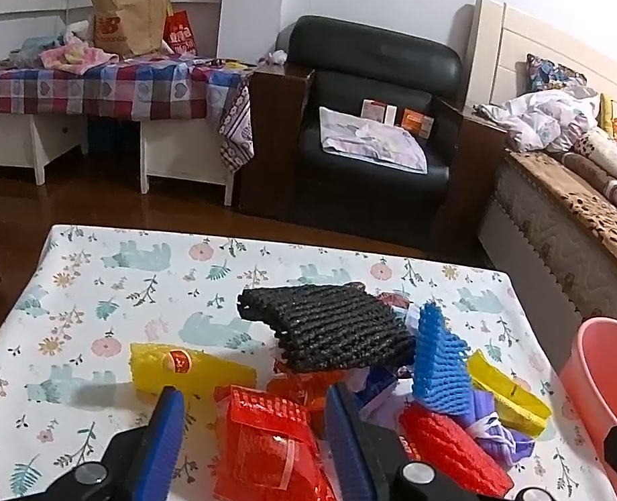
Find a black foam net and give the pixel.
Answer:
(322, 320)

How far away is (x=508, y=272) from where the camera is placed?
4.101ft

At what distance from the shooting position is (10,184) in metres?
1.50

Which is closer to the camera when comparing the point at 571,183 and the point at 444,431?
the point at 444,431

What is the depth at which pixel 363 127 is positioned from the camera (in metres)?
1.47

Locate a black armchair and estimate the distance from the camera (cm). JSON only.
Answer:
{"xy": [365, 190], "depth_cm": 139.7}

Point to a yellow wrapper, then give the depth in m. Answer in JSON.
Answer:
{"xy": [186, 367], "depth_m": 0.222}

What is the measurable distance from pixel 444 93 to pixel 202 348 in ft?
5.88

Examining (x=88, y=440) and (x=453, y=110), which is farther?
(x=453, y=110)

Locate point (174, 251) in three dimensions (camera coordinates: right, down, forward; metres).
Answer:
(-0.131, 0.000, 0.388)

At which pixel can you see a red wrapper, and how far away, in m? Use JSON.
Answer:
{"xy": [265, 463], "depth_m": 0.183}

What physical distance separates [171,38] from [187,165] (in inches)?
30.02

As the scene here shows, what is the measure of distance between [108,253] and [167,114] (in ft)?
3.76

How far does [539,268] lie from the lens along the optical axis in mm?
1064

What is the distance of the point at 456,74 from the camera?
1725 mm

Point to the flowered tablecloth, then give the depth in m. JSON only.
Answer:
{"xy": [93, 317], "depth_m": 0.299}

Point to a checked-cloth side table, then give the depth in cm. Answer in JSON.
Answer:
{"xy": [111, 95], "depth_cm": 131.2}

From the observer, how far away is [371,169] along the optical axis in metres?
1.33

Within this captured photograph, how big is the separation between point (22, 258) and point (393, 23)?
6.152 feet

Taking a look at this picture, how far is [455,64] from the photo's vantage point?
172.2cm

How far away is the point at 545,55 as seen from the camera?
64.24 inches

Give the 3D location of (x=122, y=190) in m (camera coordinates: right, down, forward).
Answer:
(-0.764, -0.265, 1.582)

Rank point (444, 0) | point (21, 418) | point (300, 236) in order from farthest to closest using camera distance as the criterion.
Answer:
1. point (444, 0)
2. point (300, 236)
3. point (21, 418)
